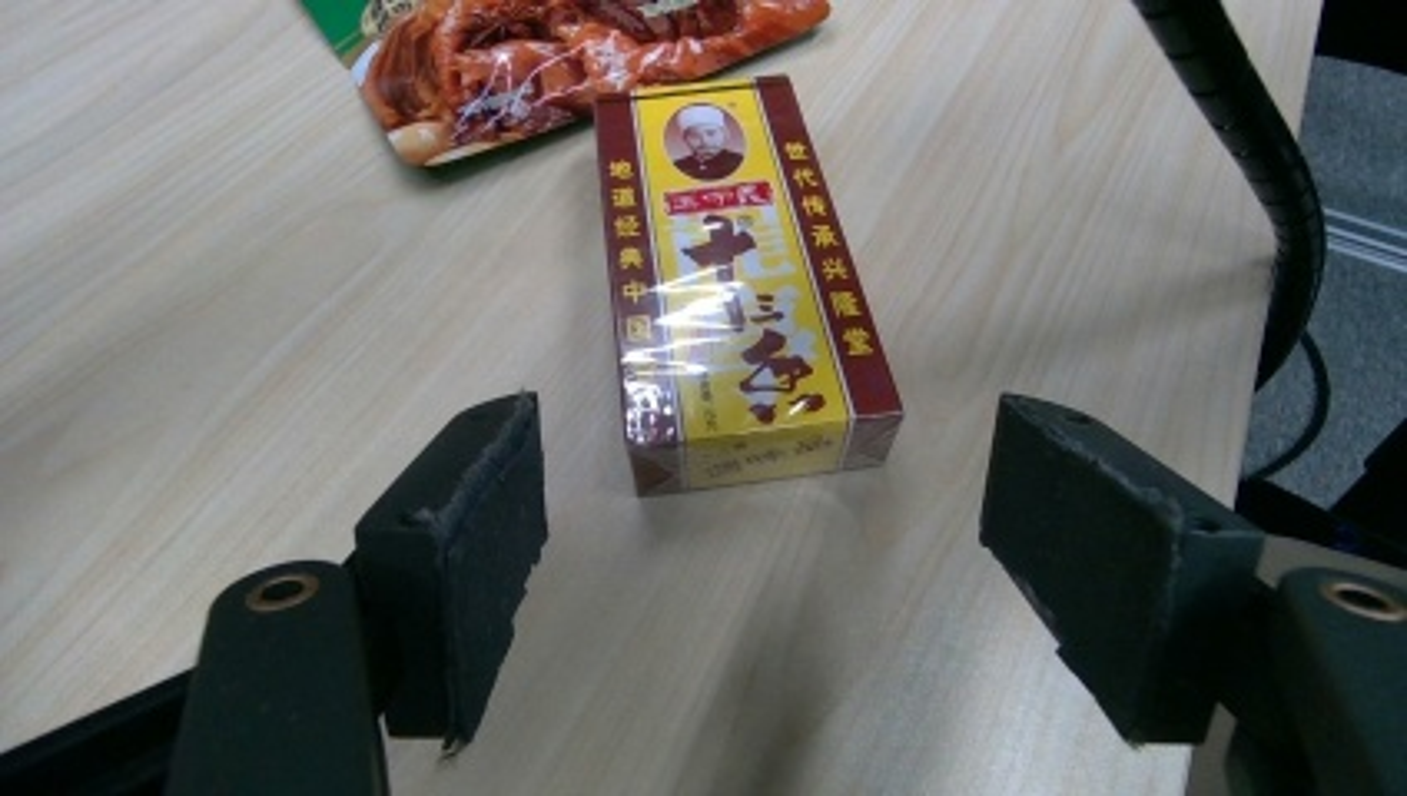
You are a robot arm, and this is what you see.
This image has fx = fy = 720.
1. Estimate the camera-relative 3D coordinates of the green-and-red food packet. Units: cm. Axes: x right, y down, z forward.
(-5.2, -11.6, 24.2)
